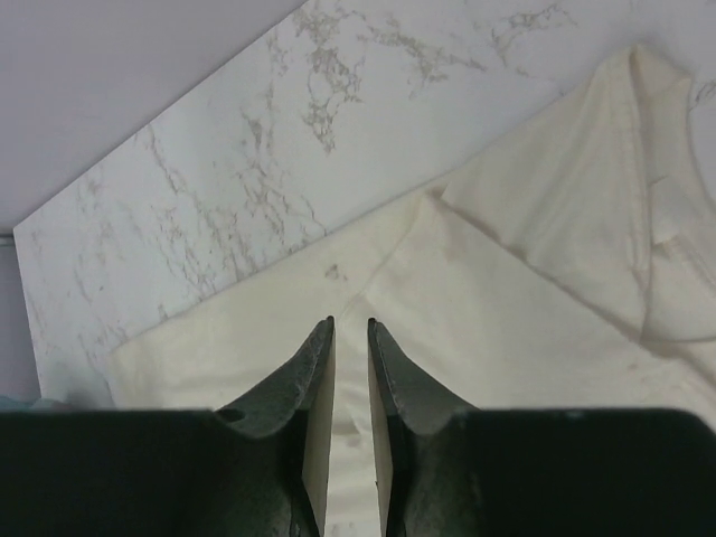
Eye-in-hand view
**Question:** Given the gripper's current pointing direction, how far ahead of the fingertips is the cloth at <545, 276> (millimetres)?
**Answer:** 103 mm.

